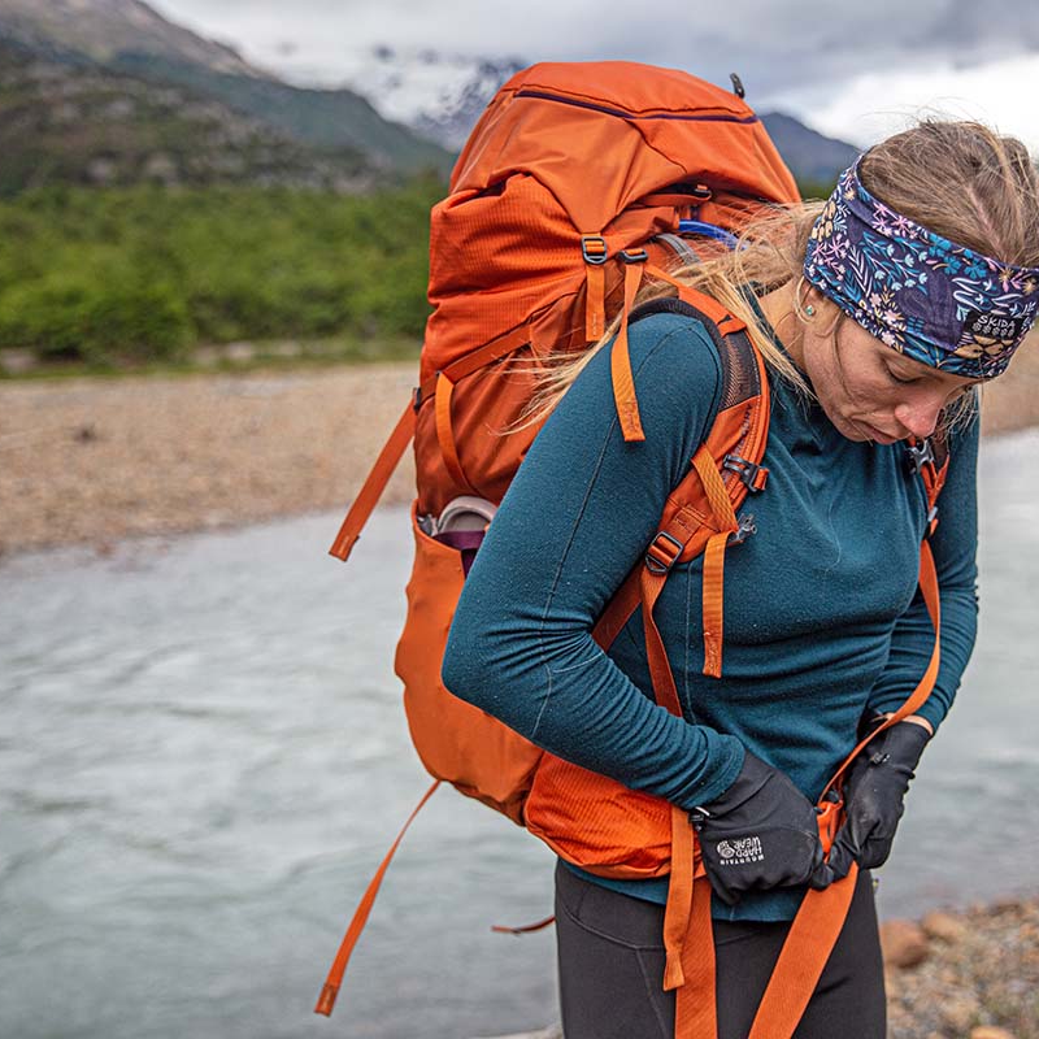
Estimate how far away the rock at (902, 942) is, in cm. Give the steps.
Edge pixels: (905, 920), (905, 969)
Physical size ≈ 15.6 cm
Size in pixels = 969 - 920 = 49 px
Focal length ≈ 1240 px
Depth = focal length × physical size / size in pixels = 1240 × 15.6 / 49 = 394.8 cm
